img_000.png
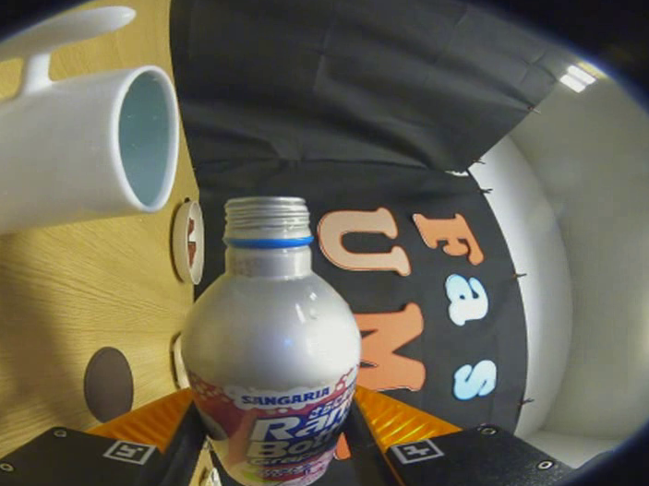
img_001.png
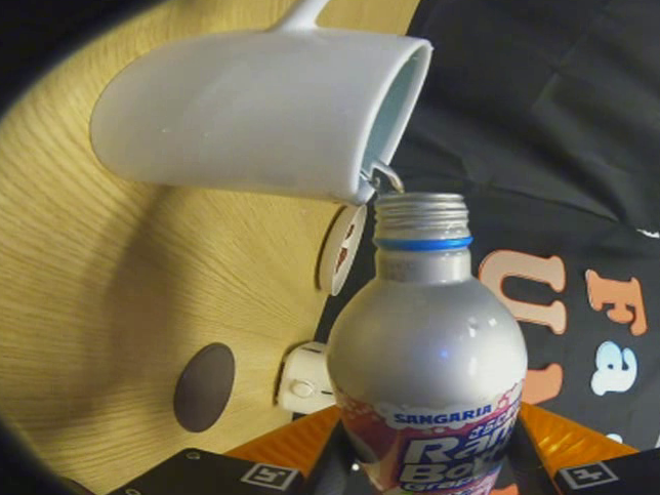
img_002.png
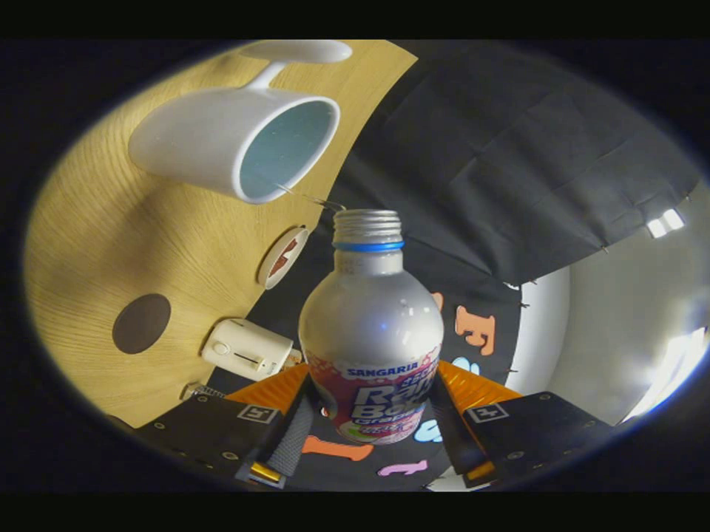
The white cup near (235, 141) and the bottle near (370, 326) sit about 10 centimeters from each other.
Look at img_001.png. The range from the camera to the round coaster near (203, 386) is 25 centimeters.
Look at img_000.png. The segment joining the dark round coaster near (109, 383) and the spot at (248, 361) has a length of 24 centimeters.
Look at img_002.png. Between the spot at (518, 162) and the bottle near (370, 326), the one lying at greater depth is the spot at (518, 162).
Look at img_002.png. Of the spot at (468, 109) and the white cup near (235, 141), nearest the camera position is the white cup near (235, 141).
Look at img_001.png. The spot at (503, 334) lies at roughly 8 centimeters from the camera.
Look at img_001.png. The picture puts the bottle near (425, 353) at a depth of 8 centimeters.
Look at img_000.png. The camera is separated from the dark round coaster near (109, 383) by 20 centimeters.
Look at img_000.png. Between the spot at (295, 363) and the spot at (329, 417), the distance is 3 centimeters.
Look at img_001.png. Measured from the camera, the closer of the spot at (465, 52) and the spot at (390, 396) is the spot at (390, 396).
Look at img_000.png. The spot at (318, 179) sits 92 centimeters from the camera.
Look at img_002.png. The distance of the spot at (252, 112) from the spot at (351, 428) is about 18 centimeters.
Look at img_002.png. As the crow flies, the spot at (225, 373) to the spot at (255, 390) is 71 centimeters.
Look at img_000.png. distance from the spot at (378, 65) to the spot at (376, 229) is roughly 54 centimeters
